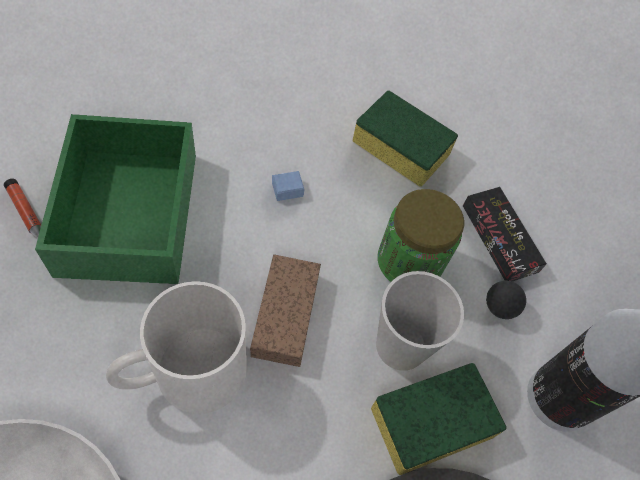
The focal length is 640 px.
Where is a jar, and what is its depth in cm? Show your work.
Location: (421, 234)
Edges: (387, 226), (454, 250)
Span in the image = √((454 - 387)² + (250 - 226)²) = 71 px
Physical span ≈ 6.8 cm
Distance from the camera = focal length · physical span / span in the image = 640 · 6.8 / 71 = 61.3 cm
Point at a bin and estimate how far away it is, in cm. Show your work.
Location: (119, 200)
Edges: (109, 280), (121, 118)
Span in the image = √((121 - 109)² + (280 - 118)²) = 162 px
Physical span ≈ 17.3 cm
Distance from the camera = focal length · physical span / span in the image = 640 · 17.3 / 162 = 68.3 cm
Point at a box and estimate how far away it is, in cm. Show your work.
Location: (285, 311)
Edges: (274, 361), (295, 259)
Span in the image = √((295 - 274)² + (361 - 259)²) = 104 px
Physical span ≈ 10.5 cm
Distance from the camera = focal length · physical span / span in the image = 640 · 10.5 / 104 = 64.6 cm
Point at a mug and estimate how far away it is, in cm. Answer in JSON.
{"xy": [190, 346], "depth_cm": 61.8}
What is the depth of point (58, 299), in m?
0.633
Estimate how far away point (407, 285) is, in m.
0.591
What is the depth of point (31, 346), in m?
0.607
